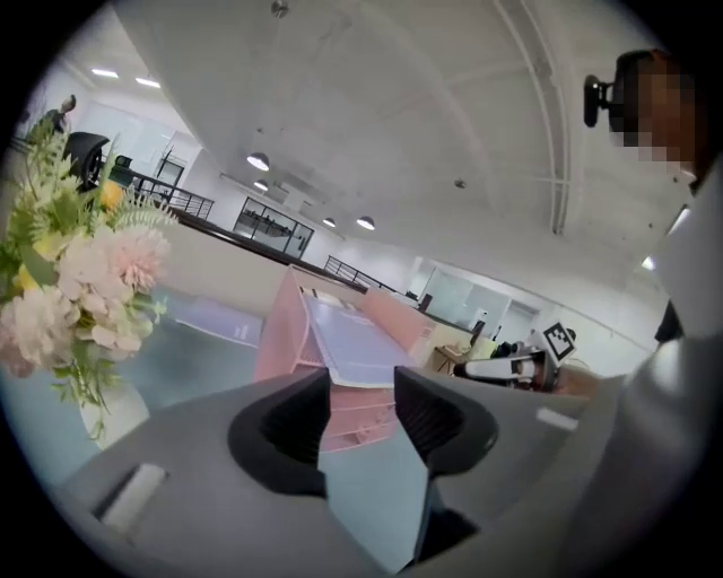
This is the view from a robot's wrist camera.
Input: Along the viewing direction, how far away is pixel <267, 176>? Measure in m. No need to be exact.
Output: Pixel <267, 176> sits about 4.67 m away.
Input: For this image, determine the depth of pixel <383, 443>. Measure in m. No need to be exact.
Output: Approximately 0.33 m.
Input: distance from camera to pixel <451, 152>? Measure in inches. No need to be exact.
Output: The depth is 91 in.
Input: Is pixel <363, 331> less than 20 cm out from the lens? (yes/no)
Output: no
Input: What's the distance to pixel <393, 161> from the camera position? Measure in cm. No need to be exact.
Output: I'd say 313 cm.
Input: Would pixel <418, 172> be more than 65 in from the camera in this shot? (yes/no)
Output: yes
